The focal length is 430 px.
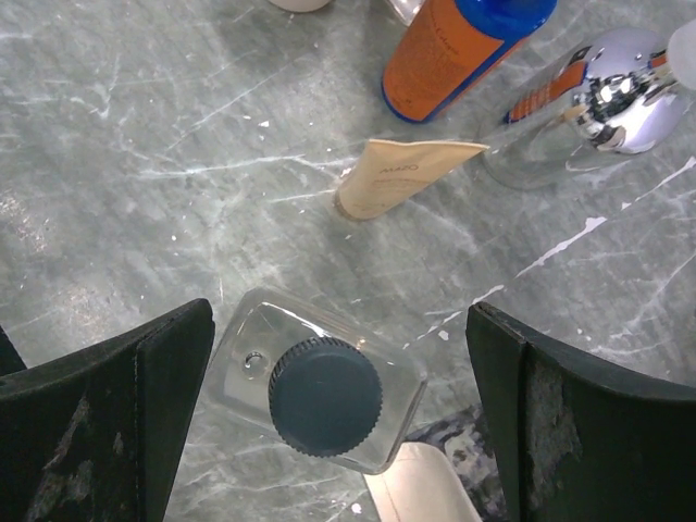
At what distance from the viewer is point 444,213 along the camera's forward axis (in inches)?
13.08

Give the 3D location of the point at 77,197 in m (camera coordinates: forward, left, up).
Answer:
(0.279, 0.183, 0.040)

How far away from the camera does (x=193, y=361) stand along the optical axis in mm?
128

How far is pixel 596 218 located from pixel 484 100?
0.138 metres

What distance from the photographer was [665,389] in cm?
7.3

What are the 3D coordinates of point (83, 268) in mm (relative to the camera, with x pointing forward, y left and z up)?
(278, 179, -7)

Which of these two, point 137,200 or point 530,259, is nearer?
point 137,200

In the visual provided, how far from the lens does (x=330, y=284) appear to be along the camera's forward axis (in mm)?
312

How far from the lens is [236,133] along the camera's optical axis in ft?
0.987

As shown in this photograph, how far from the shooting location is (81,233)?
278 mm

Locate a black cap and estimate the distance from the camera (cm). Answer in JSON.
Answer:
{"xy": [324, 397], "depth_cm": 12.4}

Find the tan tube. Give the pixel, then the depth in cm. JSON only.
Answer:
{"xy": [402, 179], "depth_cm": 21.5}

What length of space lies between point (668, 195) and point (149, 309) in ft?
1.434

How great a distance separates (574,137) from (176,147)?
0.835 ft

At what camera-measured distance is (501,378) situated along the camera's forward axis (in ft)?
0.386

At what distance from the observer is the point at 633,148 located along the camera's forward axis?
0.234m

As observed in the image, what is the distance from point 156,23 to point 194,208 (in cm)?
13.0

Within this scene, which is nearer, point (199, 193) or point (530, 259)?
point (199, 193)

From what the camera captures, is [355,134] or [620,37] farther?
[355,134]
